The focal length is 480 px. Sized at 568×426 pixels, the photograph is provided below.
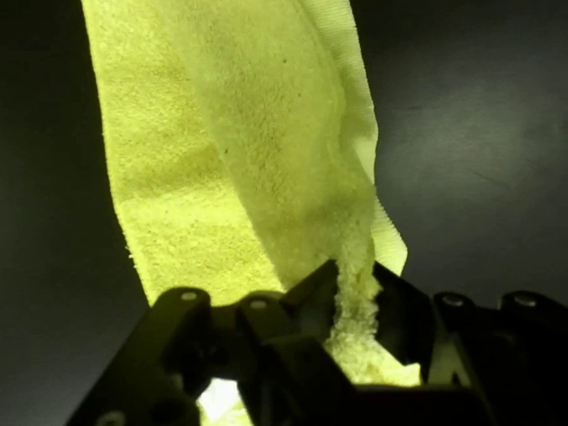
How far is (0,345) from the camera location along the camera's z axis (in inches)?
9.18

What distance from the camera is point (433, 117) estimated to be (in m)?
0.29

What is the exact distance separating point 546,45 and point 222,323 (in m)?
0.29

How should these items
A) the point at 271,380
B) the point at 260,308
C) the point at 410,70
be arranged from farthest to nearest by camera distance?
the point at 410,70 → the point at 260,308 → the point at 271,380

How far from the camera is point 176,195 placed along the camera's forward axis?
0.24 m

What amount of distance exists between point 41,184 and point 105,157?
0.04 m

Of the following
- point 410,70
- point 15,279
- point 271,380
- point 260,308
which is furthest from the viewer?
point 410,70

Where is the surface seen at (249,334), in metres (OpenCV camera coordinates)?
(-0.008, 0.029, 0.113)

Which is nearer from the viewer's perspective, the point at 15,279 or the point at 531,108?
the point at 15,279

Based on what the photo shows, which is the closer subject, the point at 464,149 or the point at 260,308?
the point at 260,308

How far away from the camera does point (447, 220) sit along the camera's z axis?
29.1 cm

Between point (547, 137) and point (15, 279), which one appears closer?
point (15, 279)

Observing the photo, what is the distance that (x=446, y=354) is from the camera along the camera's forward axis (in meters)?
0.10

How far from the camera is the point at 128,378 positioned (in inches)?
3.66

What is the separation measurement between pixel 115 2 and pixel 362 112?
13.9 centimetres

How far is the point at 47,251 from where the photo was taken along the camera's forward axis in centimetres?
23.9

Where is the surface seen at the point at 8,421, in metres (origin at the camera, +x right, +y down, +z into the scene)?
(-0.139, 0.106, 0.234)

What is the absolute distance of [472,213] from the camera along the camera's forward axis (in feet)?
0.97

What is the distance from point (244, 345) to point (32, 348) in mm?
174

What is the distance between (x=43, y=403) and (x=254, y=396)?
18.1cm

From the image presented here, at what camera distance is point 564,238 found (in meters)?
0.31

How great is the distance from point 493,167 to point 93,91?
23.7 cm

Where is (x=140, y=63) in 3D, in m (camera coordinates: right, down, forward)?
(-0.074, -0.076, 0.240)
